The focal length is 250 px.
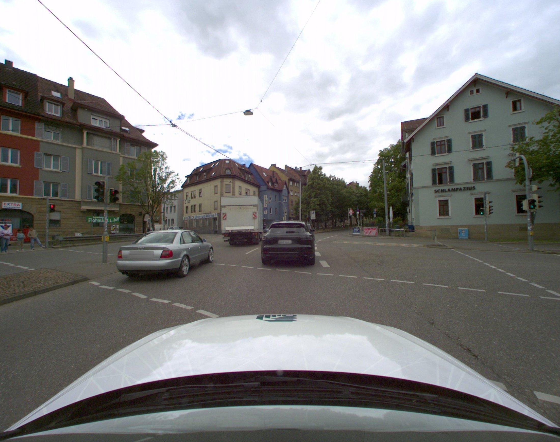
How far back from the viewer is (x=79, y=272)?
7582mm

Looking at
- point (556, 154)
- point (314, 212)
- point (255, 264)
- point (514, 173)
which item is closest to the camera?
point (255, 264)

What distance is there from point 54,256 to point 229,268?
10.6 meters

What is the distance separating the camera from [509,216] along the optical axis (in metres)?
24.4

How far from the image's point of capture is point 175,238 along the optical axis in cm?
700

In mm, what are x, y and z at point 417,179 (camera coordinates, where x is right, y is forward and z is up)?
(15591, 28456, 4616)

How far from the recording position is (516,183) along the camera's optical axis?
70.3 ft

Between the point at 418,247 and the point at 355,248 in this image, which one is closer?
the point at 355,248

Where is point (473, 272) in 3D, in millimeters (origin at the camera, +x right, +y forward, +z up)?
(5891, 7677, -1549)

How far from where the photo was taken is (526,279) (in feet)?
22.1

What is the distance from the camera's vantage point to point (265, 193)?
59.1m

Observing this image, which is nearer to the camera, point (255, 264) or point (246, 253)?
point (255, 264)

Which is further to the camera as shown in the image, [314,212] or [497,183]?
[314,212]

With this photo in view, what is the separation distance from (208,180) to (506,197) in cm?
4597

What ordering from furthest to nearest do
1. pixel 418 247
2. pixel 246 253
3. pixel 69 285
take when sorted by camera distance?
pixel 418 247 → pixel 246 253 → pixel 69 285

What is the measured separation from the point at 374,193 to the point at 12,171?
55131 mm

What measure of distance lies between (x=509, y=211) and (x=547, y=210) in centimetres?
255

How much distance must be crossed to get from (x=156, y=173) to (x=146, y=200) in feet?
26.7

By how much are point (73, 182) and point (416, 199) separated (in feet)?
134

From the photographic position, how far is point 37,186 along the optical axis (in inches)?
1052

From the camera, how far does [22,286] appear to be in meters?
5.39

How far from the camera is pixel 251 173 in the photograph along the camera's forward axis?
55409 mm

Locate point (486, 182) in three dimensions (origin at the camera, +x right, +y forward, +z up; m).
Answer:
(20.71, 25.40, 3.84)
